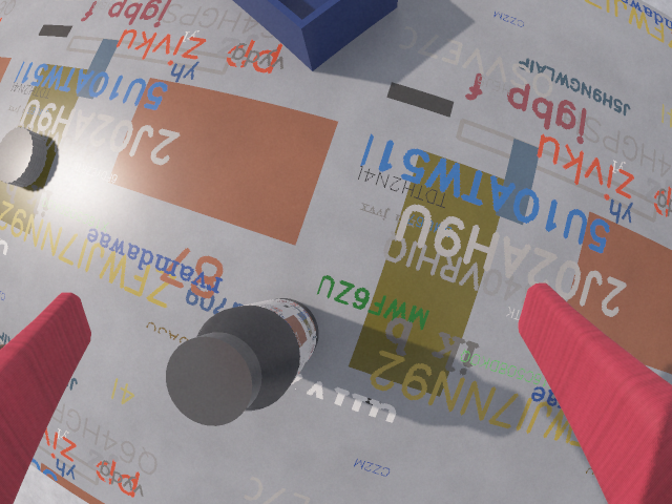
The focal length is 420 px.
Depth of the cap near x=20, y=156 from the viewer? 264 mm.
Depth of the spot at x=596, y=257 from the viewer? 251 mm.
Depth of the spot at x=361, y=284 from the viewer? 260 mm.
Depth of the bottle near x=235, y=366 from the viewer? 127 mm.
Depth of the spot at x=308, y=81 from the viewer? 271 mm.
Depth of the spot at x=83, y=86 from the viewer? 284 mm.
